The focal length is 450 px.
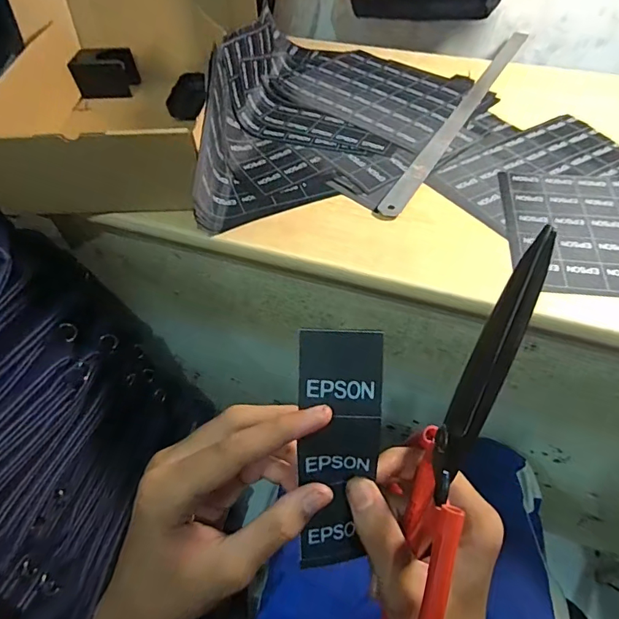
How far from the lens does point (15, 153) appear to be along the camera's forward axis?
0.62m

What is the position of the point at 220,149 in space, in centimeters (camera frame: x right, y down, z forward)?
(-11.2, -20.1, 59.4)

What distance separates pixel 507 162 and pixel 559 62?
0.48 m

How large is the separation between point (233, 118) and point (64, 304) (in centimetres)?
35.0

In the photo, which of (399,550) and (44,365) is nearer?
(399,550)

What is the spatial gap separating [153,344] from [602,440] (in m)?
0.75

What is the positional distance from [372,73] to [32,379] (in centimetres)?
69.3

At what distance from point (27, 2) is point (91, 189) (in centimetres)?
28.1

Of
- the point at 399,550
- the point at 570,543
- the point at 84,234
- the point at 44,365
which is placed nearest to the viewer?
the point at 399,550

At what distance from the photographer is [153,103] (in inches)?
28.54

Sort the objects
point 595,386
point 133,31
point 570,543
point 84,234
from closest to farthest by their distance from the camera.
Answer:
point 595,386, point 84,234, point 133,31, point 570,543

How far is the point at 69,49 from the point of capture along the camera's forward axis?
0.73 metres

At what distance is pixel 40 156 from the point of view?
25.23 inches

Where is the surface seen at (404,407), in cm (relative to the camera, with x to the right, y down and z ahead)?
(16.3, 16.9, 76.1)

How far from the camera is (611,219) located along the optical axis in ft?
1.68

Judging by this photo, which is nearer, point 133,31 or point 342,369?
point 342,369

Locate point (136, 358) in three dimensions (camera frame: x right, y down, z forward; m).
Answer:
(-0.288, 0.084, 0.766)

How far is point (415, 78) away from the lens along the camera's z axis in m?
0.77

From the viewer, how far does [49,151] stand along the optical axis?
2.110ft

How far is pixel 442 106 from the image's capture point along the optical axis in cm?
69.5

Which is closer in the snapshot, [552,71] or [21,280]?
[21,280]

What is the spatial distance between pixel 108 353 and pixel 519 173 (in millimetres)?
609

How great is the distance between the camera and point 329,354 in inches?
8.42
